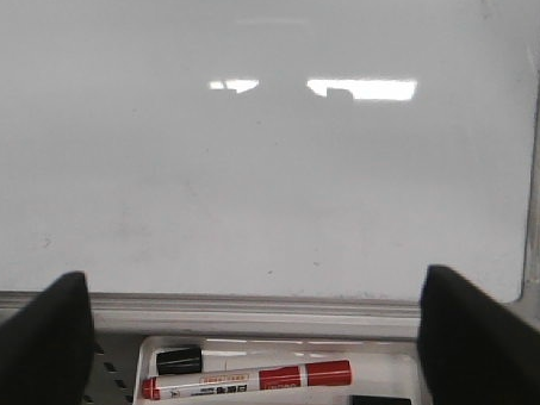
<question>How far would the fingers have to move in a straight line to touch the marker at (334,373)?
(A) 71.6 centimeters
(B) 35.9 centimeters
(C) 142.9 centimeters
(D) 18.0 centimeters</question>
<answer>D</answer>
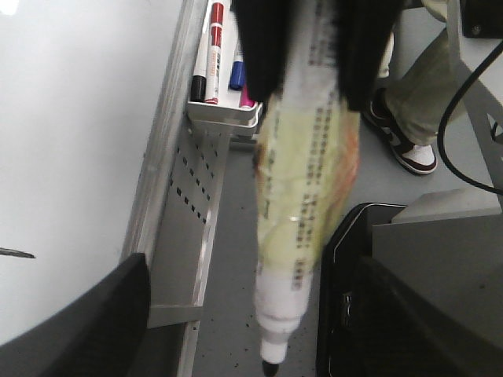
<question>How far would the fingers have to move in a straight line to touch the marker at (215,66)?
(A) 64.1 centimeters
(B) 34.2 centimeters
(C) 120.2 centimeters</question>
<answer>B</answer>
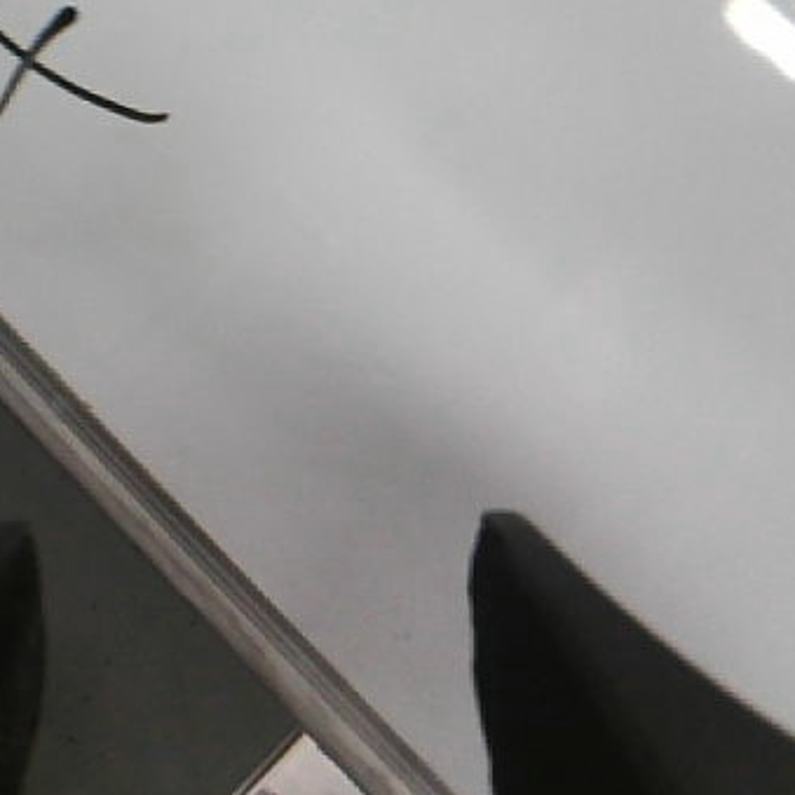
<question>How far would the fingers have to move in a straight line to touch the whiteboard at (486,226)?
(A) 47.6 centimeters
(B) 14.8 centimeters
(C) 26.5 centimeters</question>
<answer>B</answer>
